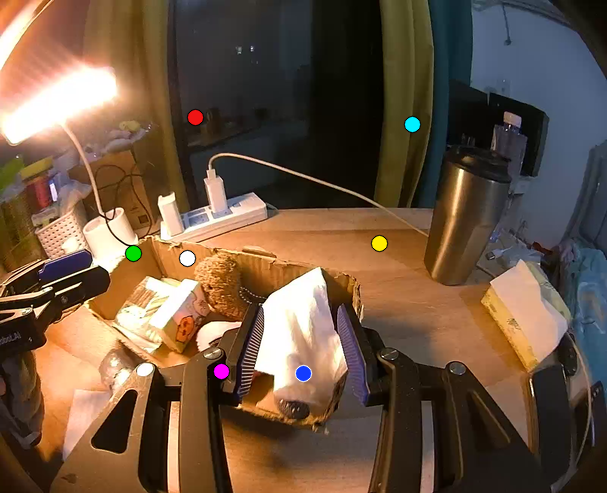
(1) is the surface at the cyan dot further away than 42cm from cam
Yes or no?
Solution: yes
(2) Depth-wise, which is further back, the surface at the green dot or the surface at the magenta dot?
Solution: the surface at the green dot
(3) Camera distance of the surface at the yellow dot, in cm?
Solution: ~33.9cm
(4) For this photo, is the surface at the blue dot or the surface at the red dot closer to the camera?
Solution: the surface at the blue dot
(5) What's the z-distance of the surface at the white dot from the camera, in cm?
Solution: ~25.0cm
